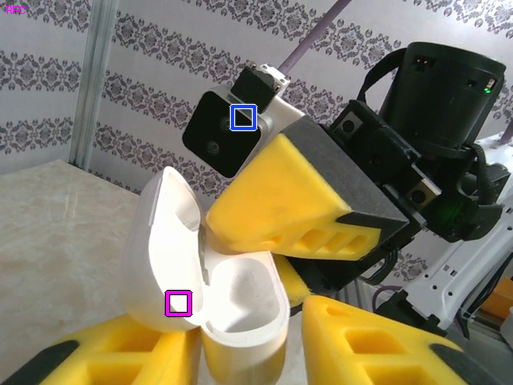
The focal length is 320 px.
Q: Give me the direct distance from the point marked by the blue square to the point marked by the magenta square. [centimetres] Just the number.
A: 12.8
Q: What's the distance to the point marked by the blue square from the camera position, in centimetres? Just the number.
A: 17.4
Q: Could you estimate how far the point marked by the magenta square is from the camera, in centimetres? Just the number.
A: 6.3
